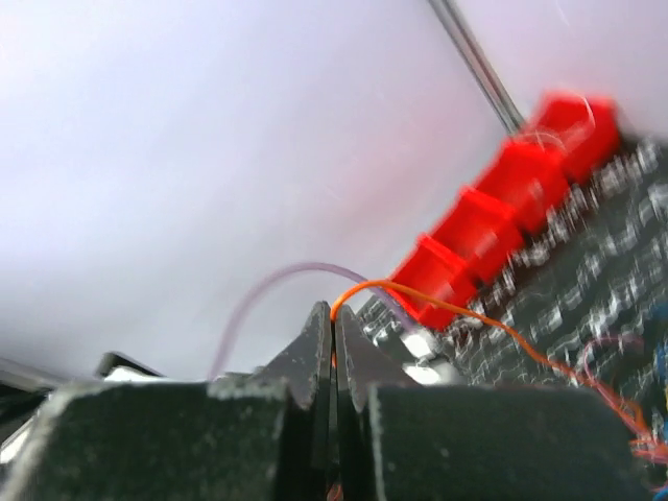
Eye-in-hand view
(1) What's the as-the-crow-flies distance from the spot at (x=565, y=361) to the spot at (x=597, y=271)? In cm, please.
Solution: 14.9
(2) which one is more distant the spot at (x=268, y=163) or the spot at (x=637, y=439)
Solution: spot at (x=268, y=163)
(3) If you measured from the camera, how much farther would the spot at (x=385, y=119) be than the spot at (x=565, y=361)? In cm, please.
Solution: 24.4
